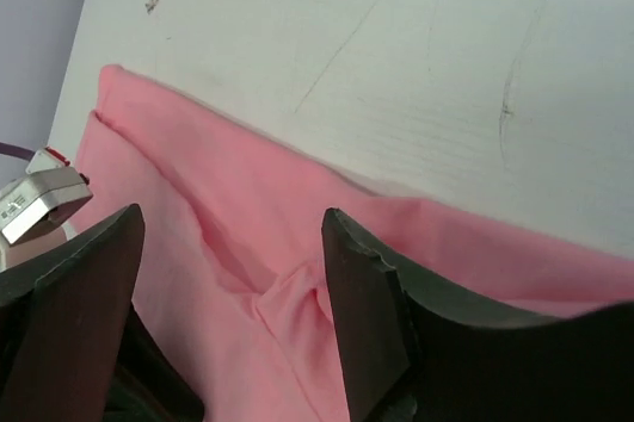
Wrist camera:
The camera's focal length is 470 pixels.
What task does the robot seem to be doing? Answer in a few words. handling or folding pink cloth
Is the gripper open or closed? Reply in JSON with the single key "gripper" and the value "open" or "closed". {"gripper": "open"}
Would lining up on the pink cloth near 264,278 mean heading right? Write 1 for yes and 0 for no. 1
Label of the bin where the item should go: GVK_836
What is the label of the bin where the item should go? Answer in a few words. GVK_836
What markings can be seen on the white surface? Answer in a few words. dark scratches and scuffs
